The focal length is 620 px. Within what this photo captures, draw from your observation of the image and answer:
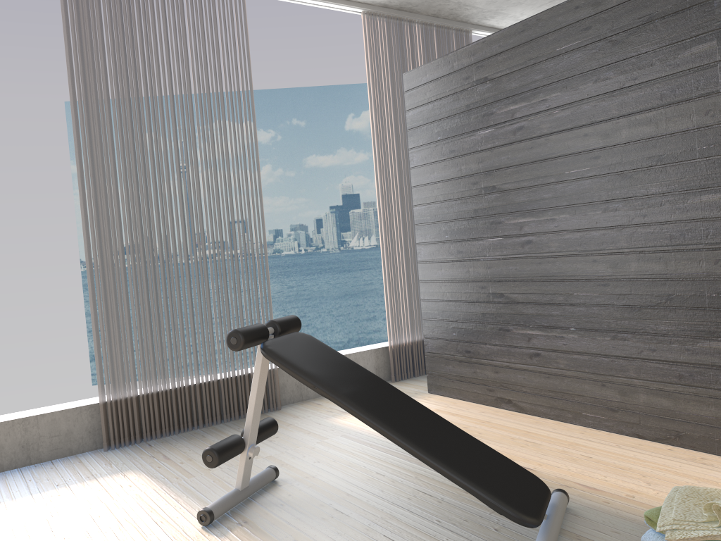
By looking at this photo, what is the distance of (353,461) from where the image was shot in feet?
9.79

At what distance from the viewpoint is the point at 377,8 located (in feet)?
15.0

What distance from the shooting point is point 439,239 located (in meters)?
3.99

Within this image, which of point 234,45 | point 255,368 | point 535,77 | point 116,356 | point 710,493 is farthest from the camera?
point 234,45

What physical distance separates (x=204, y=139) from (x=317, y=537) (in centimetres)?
252

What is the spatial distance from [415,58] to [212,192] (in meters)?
2.01

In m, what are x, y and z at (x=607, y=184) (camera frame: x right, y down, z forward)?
(1.18, -0.41, 2.98)

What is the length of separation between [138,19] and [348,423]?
104 inches

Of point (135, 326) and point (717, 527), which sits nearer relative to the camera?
point (717, 527)

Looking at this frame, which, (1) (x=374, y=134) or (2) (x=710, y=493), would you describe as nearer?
(2) (x=710, y=493)

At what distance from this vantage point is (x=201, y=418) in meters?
3.79

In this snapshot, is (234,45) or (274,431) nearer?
(274,431)

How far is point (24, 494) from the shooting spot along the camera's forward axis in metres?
2.89

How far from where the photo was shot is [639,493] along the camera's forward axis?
92.8 inches

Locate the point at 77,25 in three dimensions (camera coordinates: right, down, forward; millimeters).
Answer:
(-1559, -1346, 3434)

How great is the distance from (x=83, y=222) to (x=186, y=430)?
1344 mm

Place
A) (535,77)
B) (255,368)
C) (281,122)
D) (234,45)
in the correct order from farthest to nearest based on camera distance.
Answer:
(281,122) → (234,45) → (535,77) → (255,368)

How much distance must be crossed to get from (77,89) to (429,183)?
2.13m

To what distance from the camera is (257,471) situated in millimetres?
2948

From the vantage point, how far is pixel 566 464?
271 centimetres

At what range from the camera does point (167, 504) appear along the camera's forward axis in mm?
2640

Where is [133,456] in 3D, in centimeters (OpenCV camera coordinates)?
(-122, 100, 335)

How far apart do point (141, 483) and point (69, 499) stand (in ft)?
1.01
